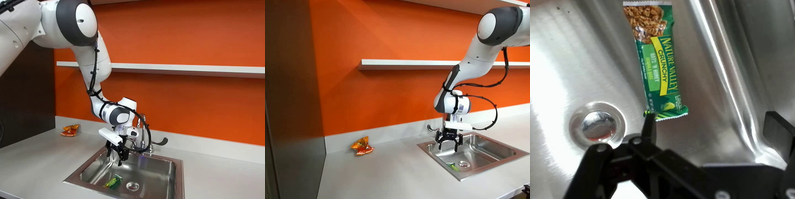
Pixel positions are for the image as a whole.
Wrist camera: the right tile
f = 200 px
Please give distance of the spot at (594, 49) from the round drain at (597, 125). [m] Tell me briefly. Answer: About 0.094 m, straight-line.
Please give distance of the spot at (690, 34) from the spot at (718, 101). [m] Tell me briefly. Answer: About 0.091 m, straight-line.
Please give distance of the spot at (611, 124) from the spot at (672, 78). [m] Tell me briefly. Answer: About 0.100 m, straight-line.
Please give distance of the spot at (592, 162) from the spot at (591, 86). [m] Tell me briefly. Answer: About 0.164 m, straight-line.
